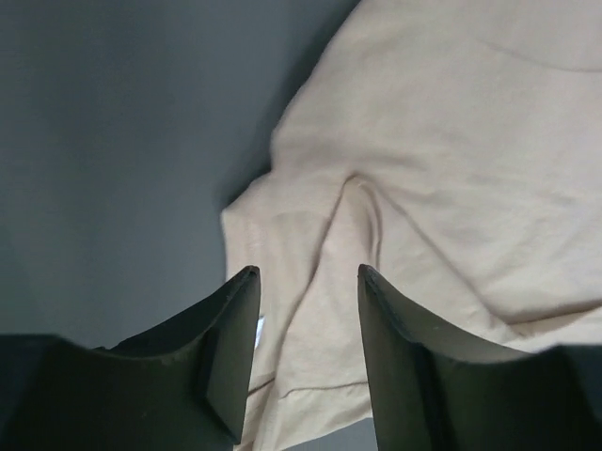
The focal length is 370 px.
| depth difference (the spot at pixel (276, 78) farther than the spot at pixel (193, 388)) (inches) | 4.5 |
| depth gap the spot at pixel (559, 283) vs the spot at pixel (64, 175) (inches) | 5.2 |
| camera depth of the spot at pixel (346, 146) (inches) | 8.1 |
| the spot at pixel (327, 160) z distance from camera (inches) | 8.2 |
| the spot at pixel (419, 181) distance from viewpoint (inches) | 9.0 |
| estimated 3D distance, the spot at pixel (276, 78) to the spot at pixel (64, 175) (inches) | 4.5 |
| dist the spot at pixel (327, 160) to the spot at pixel (559, 283) (inches) | 9.6 |
